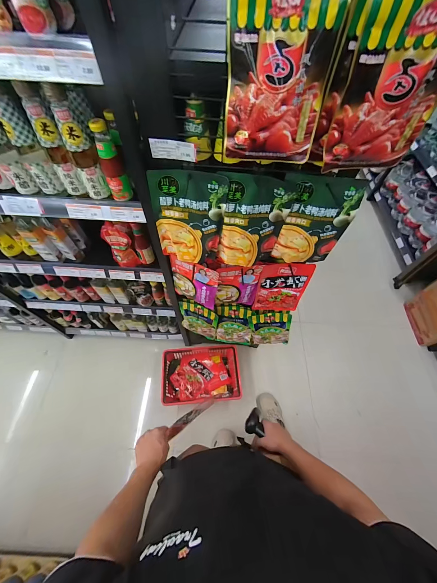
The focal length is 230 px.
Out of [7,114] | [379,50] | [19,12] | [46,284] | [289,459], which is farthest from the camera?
[46,284]

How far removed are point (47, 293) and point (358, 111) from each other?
4.121ft

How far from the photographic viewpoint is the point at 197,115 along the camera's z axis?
1.439 ft

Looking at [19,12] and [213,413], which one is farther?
[213,413]

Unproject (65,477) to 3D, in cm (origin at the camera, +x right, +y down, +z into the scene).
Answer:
(-96.9, 117.2, 147.8)

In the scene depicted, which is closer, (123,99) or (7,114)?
(123,99)

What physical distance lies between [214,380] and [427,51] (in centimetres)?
130.9

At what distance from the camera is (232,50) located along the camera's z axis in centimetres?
31.5

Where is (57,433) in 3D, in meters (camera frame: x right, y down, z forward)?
(-1.040, 0.912, 1.505)

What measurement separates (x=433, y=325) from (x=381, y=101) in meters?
1.620

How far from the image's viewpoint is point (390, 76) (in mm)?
304

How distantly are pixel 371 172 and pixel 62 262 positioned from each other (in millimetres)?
2623

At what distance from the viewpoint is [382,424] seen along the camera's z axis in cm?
166.1

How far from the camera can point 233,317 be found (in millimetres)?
1029

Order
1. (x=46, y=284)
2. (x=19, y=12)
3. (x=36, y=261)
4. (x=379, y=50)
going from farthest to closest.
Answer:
(x=46, y=284) > (x=36, y=261) > (x=19, y=12) > (x=379, y=50)

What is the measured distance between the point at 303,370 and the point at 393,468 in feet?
3.158

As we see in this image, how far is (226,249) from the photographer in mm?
659

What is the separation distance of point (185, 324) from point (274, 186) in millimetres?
797

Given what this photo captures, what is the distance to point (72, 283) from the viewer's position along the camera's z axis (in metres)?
1.019

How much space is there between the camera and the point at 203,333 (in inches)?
44.56

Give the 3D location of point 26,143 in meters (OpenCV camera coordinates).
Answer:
(-0.415, -0.320, 0.502)

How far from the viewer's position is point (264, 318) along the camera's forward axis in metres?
1.011

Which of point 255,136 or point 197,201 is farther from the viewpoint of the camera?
point 197,201
